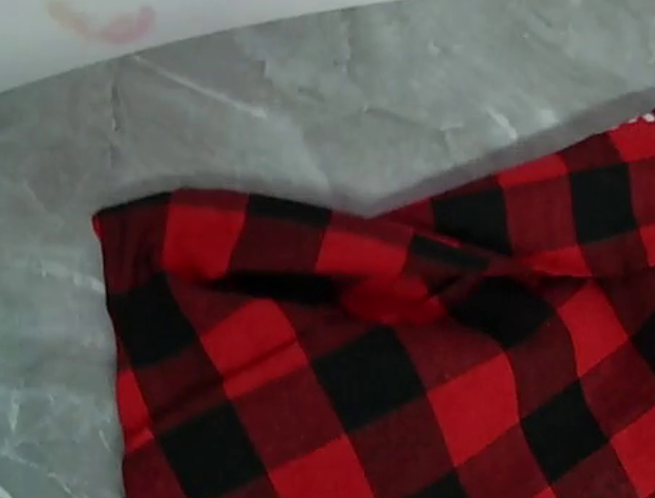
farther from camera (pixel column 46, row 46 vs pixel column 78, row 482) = pixel column 46, row 46
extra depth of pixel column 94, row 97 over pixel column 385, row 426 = 59 mm
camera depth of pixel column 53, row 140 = 308 mm
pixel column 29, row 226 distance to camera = 293 mm
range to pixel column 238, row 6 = 319 mm
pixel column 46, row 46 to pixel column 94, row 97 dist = 41 mm
